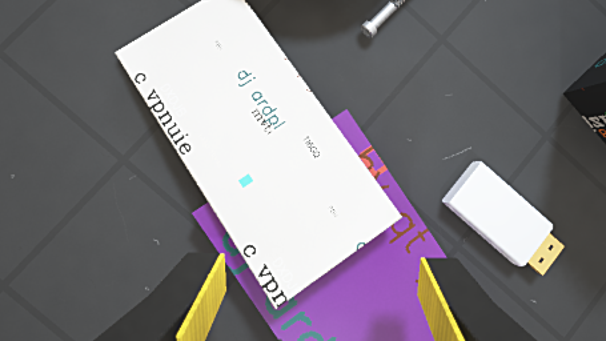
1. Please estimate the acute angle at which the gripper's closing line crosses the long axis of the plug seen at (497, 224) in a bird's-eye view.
roughly 39 degrees
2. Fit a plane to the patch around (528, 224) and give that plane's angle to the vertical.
roughly 90 degrees
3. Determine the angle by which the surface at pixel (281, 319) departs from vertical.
roughly 90 degrees
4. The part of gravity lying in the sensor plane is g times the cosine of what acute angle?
roughly 87 degrees
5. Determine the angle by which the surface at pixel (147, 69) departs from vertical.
roughly 80 degrees
